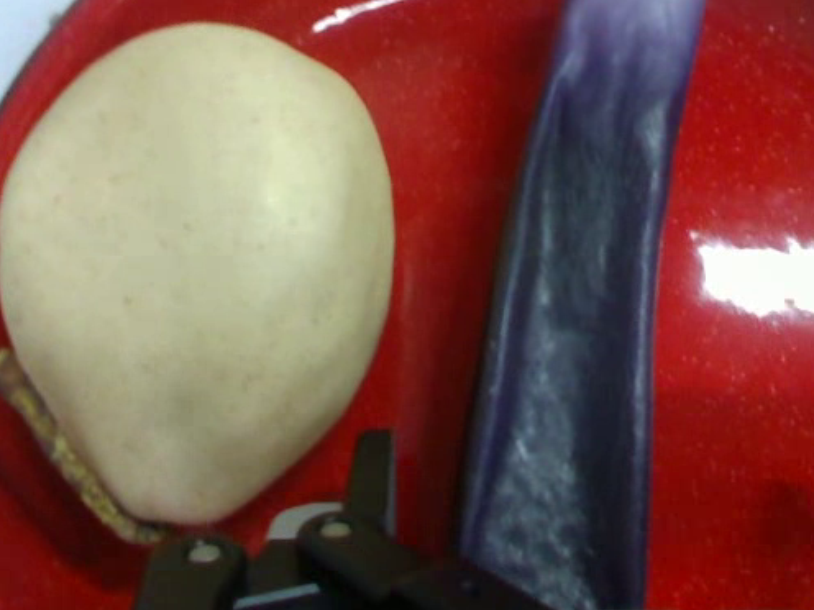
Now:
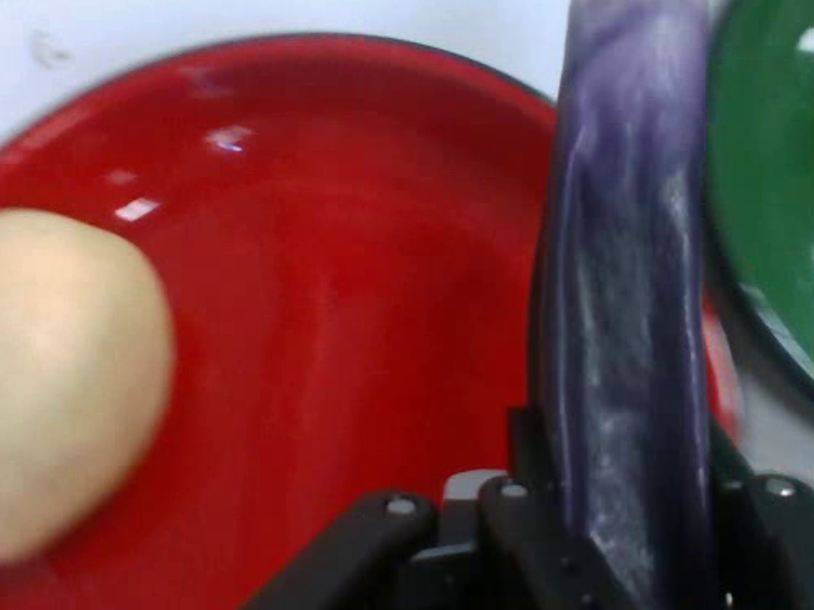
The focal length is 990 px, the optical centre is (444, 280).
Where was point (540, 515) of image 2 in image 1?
on the gripper
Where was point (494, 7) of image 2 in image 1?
out of view
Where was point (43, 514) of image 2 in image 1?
[269, 452]
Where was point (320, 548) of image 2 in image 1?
on the gripper
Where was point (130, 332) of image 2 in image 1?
[370, 200]
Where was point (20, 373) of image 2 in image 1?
[248, 250]
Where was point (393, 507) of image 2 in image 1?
on the gripper
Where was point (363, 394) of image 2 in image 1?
hidden
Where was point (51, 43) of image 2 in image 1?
out of view
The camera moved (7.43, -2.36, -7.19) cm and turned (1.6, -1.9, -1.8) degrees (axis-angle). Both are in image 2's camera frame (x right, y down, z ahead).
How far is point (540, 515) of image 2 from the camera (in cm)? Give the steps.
Match in image 1: it moves with the camera, so can't triangulate
Estimated depth ≈ 12.6 cm
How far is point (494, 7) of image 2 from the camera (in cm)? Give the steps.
Match in image 1: out of view, so can't triangulate
Estimated depth ≈ 33.5 cm
